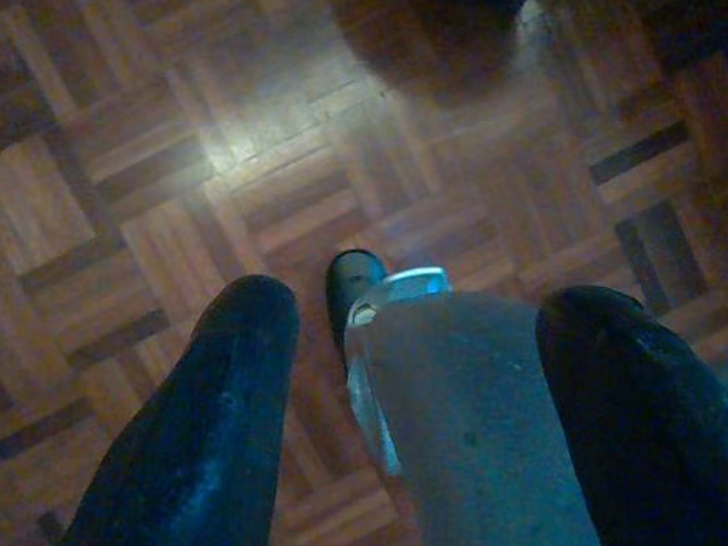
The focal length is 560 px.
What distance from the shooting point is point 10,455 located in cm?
63.1

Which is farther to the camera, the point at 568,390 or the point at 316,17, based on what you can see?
the point at 316,17

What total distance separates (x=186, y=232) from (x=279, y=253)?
0.342ft

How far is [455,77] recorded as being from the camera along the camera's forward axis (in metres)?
0.618

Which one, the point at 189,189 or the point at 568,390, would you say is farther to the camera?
the point at 189,189

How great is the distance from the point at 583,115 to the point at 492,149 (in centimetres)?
11.3

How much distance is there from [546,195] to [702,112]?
208 millimetres

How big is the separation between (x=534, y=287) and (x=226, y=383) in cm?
61.0

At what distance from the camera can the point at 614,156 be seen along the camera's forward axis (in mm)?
630

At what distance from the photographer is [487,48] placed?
616 mm

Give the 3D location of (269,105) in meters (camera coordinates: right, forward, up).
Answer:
(-0.103, 0.609, 0.183)

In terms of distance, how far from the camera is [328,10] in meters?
0.602

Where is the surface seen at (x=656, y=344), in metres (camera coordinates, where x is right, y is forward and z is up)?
(0.039, 0.073, -0.010)

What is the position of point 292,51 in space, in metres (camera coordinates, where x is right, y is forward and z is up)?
(-0.077, 0.605, 0.241)

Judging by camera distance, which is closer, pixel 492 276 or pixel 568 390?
pixel 568 390

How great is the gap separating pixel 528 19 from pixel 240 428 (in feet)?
2.179

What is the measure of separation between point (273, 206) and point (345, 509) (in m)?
0.362

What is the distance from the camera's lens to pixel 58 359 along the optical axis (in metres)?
0.627

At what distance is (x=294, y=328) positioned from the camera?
0.097 m

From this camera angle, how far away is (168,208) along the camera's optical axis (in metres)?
0.616

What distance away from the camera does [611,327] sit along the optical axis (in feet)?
0.260
